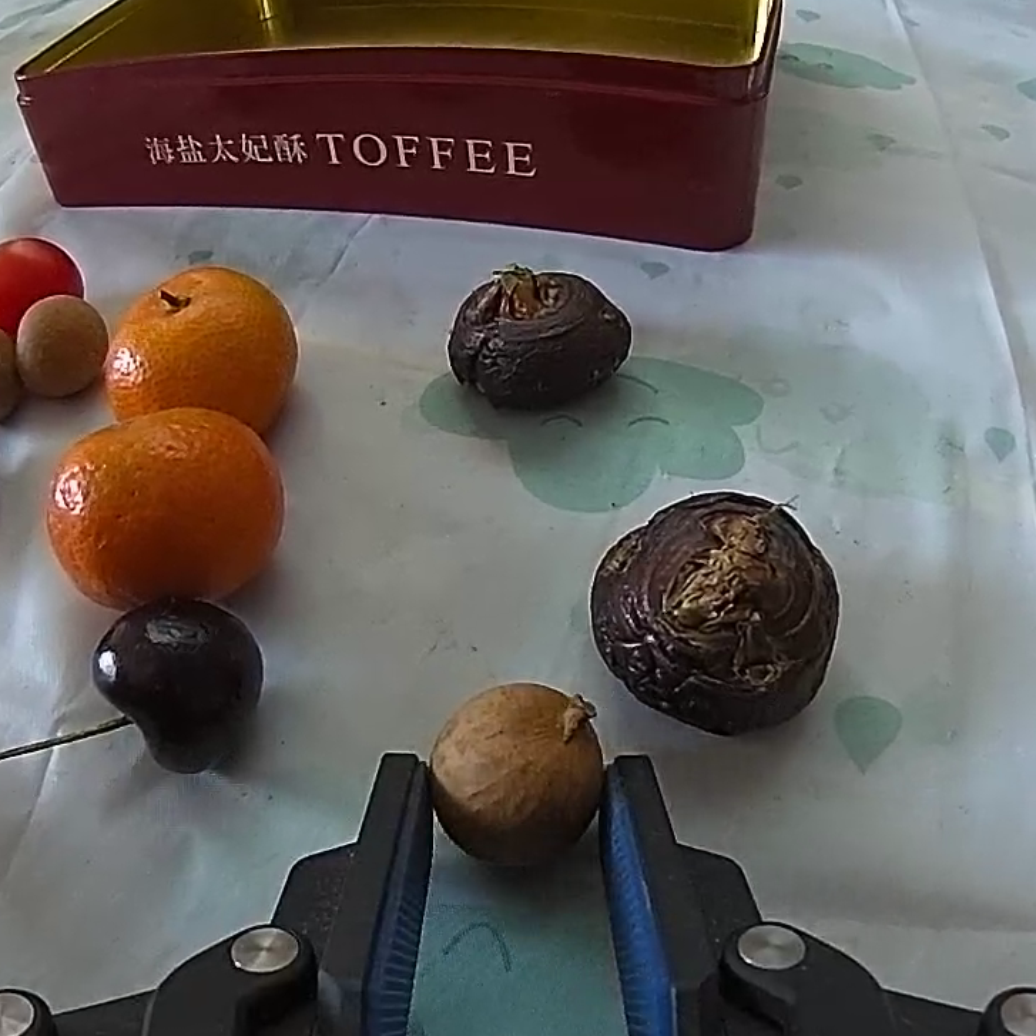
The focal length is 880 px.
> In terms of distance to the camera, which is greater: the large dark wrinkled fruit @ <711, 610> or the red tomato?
red tomato
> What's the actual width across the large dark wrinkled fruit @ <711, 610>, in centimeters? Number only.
3.6
